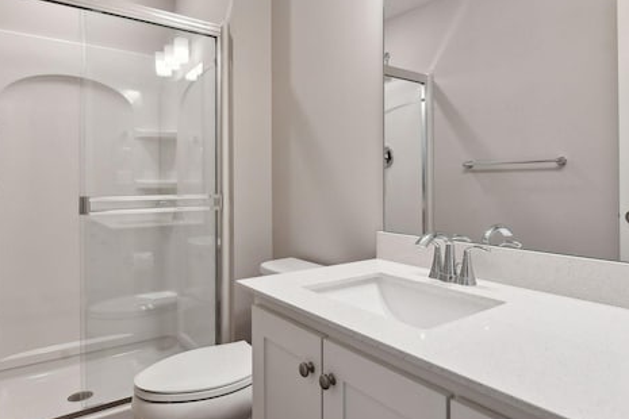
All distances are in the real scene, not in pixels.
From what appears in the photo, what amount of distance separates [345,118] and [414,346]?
4.14 feet

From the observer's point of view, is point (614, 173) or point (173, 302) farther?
point (173, 302)

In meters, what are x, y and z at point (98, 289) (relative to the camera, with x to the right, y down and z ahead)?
(-1.11, 0.41, 2.28)

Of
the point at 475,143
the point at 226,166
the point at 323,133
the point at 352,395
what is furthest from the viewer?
the point at 226,166

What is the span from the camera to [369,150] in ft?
5.64

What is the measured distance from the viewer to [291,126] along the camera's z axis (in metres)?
2.20

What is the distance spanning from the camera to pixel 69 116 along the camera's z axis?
2693mm

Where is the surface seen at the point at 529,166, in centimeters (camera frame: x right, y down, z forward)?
(62, -12, 117)

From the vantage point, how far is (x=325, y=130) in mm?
1957

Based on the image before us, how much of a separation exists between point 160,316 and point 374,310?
1.58 metres

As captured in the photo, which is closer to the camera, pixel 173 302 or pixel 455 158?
pixel 455 158

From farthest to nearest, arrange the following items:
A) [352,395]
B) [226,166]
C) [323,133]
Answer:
1. [226,166]
2. [323,133]
3. [352,395]

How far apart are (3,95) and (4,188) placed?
1.77 ft

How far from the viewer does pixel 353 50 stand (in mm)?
1771

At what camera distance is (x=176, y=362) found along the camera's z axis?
66.3 inches

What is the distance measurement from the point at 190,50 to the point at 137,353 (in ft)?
5.46

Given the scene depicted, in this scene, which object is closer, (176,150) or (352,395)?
(352,395)

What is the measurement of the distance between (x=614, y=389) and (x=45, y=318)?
2.93 m

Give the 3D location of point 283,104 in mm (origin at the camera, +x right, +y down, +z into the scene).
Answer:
(-162, -568, 2268)

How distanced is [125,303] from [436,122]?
188 cm

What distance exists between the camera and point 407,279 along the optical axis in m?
1.28

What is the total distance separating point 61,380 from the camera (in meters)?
2.46

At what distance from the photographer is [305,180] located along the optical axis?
83.2 inches
